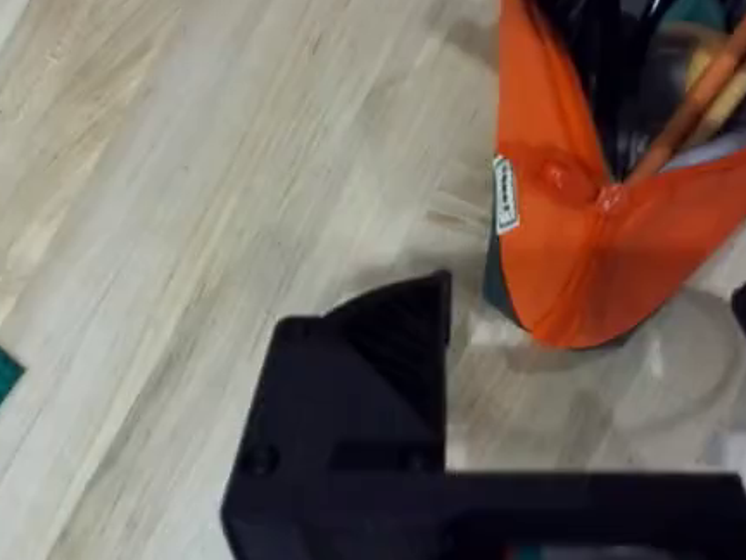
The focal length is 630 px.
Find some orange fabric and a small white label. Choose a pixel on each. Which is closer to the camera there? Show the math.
Orange fabric: at (608, 241), depth ~ 25.3 cm
Small white label: at (501, 165), depth ~ 28.1 cm
Depths: 25.3 < 28.1
Answer: orange fabric
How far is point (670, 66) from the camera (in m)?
0.309
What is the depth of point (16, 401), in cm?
35.4
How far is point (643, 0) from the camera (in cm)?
31.3
